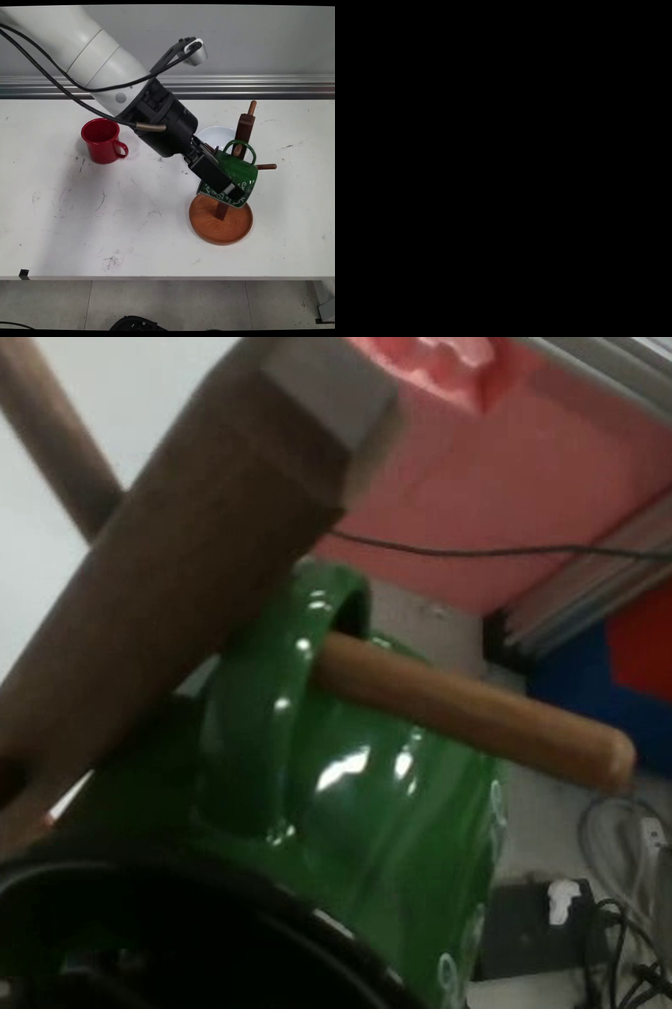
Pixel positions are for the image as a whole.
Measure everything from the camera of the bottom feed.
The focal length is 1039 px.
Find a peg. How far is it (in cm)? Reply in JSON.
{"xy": [467, 716], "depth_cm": 14.3}
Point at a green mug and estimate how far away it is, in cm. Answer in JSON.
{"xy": [347, 794], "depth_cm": 16.2}
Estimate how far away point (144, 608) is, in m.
0.15
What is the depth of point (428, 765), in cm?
17.6
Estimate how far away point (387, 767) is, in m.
0.17
